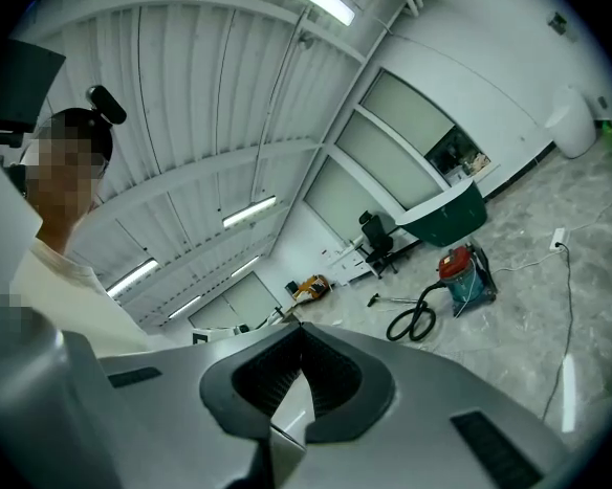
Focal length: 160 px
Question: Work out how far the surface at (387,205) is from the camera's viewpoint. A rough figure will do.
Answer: ~281 cm

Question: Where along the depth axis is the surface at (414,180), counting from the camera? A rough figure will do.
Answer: ~237 cm

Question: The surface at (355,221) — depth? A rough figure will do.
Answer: ~364 cm

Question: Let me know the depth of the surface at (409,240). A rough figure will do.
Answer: ~281 cm

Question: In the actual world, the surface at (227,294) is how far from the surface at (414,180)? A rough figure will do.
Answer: ~624 cm

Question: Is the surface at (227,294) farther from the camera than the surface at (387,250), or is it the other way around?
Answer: the surface at (227,294)

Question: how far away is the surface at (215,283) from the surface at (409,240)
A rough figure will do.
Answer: ~552 cm

